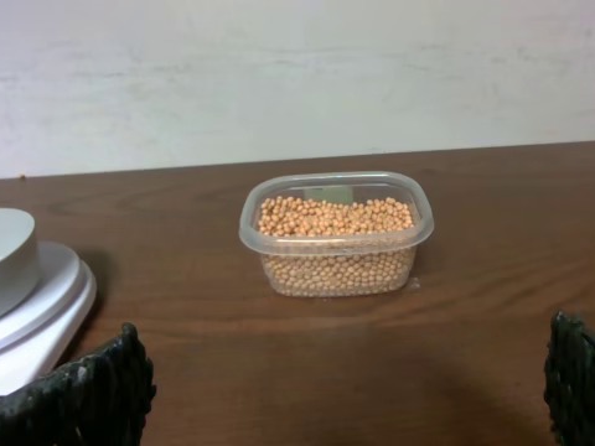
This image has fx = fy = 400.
> Which direction, left or right, aligns the end effector with the white scale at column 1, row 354?
That's left.
> Range to the white scale?
Looks like 280 mm.
